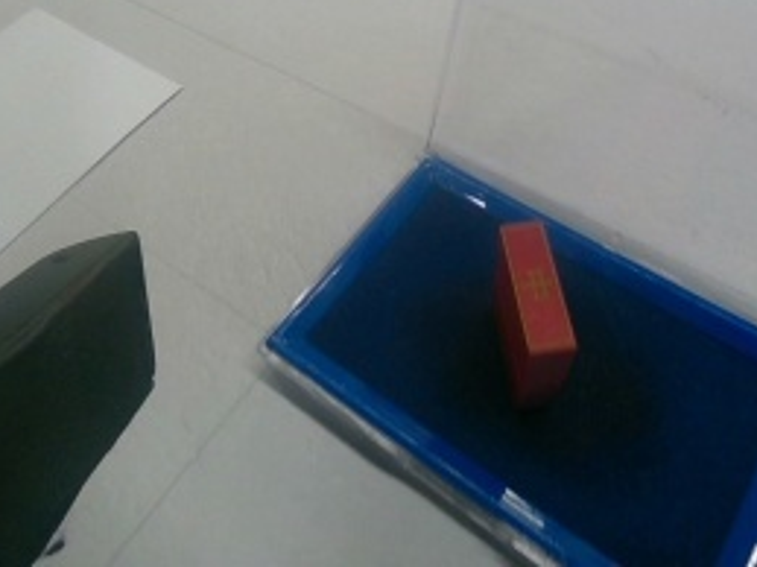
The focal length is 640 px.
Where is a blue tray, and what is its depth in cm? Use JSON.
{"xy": [635, 474], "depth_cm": 15.8}
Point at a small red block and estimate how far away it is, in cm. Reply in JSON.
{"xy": [533, 314], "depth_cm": 13.6}
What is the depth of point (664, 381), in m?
0.170
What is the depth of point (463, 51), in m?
0.262
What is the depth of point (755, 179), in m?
0.220
